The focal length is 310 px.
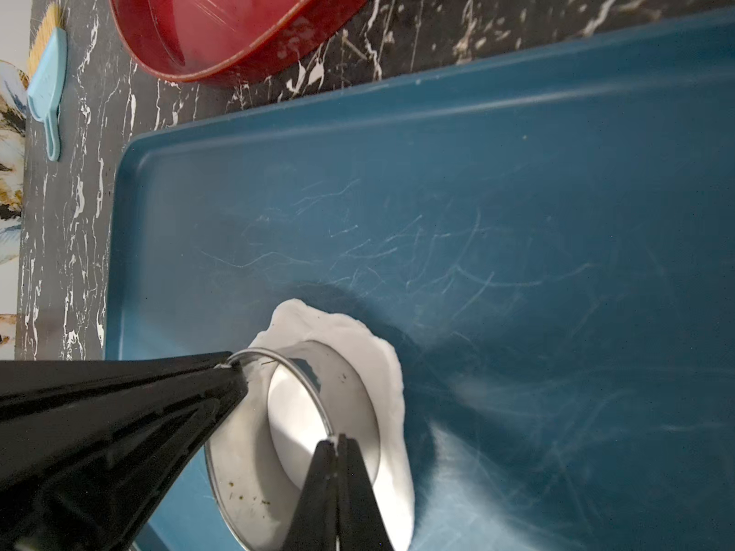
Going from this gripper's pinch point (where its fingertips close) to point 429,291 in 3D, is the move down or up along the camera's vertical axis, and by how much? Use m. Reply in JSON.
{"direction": "up", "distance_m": 0.047}

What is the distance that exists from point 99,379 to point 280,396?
0.233 ft

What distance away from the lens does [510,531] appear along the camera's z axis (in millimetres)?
94

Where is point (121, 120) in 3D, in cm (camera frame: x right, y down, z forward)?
(-20.1, -11.8, 23.4)

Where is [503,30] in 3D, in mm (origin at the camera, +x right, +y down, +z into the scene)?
(42, -71, 101)

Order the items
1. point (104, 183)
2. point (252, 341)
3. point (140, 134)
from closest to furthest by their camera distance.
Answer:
point (252, 341) → point (140, 134) → point (104, 183)

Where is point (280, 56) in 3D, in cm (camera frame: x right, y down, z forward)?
(-3.9, -9.2, 13.7)

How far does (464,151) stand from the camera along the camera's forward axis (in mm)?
103

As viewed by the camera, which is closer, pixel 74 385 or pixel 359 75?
pixel 74 385

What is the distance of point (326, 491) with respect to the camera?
7.1cm

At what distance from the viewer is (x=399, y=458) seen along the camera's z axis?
0.359 ft

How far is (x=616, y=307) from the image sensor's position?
0.085 m

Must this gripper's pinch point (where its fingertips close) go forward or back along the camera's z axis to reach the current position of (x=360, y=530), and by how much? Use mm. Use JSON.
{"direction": "back", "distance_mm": 33}

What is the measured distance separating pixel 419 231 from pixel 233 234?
0.100 metres

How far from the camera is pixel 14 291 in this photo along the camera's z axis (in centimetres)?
47.3

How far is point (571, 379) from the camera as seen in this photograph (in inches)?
3.49

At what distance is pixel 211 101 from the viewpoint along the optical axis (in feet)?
0.569

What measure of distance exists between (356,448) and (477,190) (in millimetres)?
81

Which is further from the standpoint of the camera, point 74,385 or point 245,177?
point 245,177

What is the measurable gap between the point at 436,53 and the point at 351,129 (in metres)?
0.037

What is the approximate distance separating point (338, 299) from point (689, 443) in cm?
10.1

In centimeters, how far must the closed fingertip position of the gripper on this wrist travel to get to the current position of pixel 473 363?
4.9

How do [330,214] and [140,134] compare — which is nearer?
[330,214]

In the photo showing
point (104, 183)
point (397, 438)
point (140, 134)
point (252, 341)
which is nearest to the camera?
point (397, 438)

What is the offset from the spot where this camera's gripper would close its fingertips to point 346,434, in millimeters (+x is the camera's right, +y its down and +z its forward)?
(1, -4, 5)

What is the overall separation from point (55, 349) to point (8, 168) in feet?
1.164

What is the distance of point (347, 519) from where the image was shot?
0.064 metres
